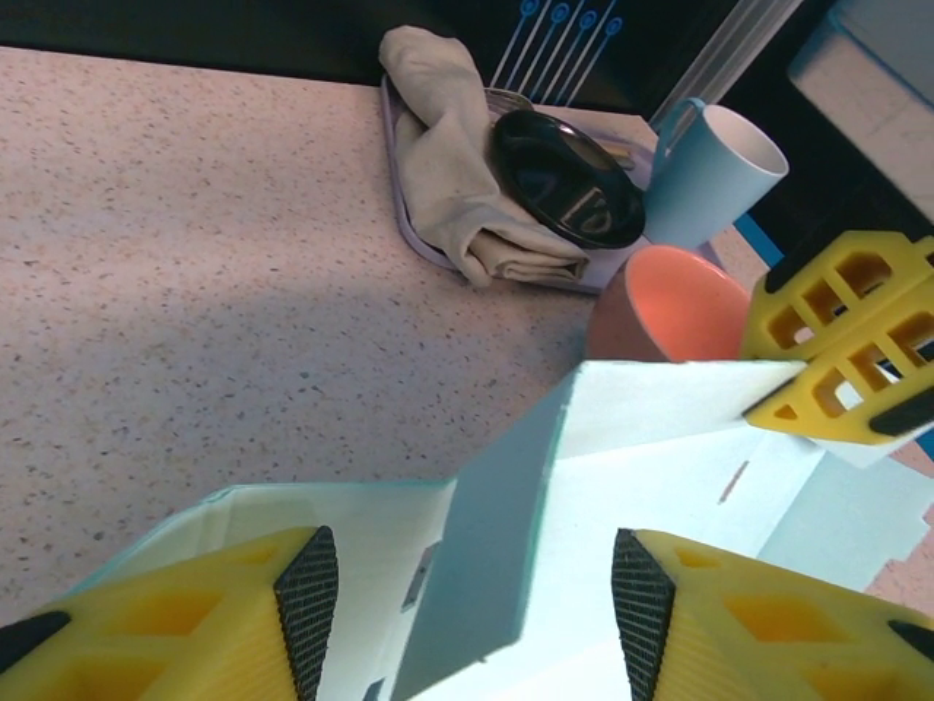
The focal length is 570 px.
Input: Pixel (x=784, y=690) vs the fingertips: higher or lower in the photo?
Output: lower
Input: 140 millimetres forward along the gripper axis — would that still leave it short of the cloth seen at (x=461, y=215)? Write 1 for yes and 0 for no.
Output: 1
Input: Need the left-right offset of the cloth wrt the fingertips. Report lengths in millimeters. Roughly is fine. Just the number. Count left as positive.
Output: 9
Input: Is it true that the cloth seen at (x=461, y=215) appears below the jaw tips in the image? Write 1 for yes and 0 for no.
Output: 0
